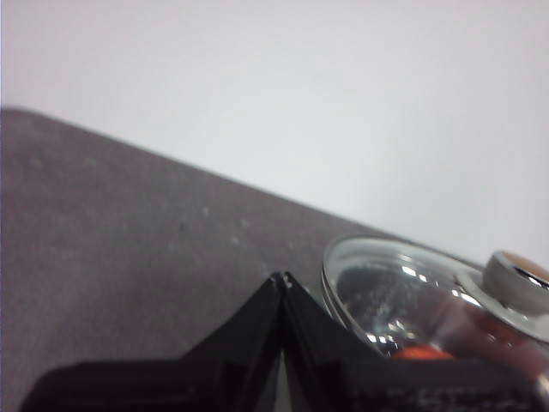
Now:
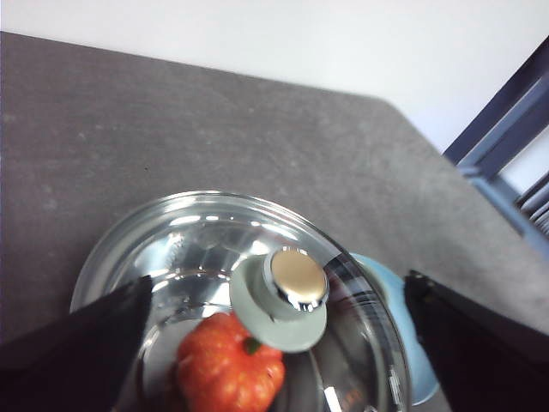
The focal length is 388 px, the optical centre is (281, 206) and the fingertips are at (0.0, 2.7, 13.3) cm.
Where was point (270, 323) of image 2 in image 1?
[503, 308]
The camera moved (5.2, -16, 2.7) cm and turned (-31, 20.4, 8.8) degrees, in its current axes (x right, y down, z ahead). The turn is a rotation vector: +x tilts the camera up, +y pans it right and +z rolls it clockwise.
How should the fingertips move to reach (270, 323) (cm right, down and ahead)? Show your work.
Match in image 1: (503, 308)
Lens distortion: small
Without the rotation = (503, 308) rotated by (31, -20.4, -8.8) degrees = (342, 70)
Shift in y = 70 - 323 = -253 px
Pixels from centre = 70 - 206 = -136 px
Depth = (focal length * move down - pixels from centre * move ahead) / shift = (388 * (-16) - (-136) * 2.7) / (-253) = (-6208 - (-367.2)) / (-253) = -5840.8 / (-253) = 23.1 cm
Right of the camera = (x - centre x) * depth / focal length = (270 - 281) * 23.1 / 388 = -0.7 cm
Down from the camera = (y - centre y) * depth / focal length = (323 - 206) * 23.1 / 388 = 7.0 cm
From the fingertips = (right, down, depth) - fingertips = (-0.7, 7.0, 23.1) - (0.0, 2.7, 13.3) = (-0.7, 4.3, 9.8) cm
If I closed now, would that point be between the fingertips? no
